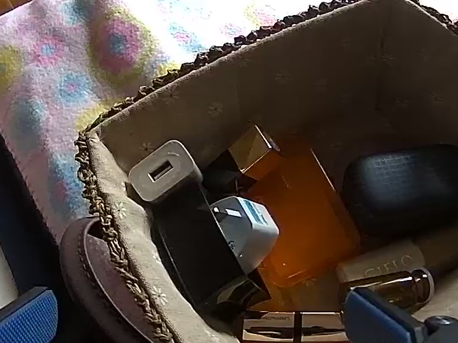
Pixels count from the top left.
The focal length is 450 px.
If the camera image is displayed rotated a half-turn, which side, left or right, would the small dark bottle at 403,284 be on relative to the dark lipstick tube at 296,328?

Left.

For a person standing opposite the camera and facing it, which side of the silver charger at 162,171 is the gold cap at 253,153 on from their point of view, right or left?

Left.

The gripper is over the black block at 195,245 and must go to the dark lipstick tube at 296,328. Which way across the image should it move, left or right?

Right.

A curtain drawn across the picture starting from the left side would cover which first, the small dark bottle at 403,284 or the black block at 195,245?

The black block.

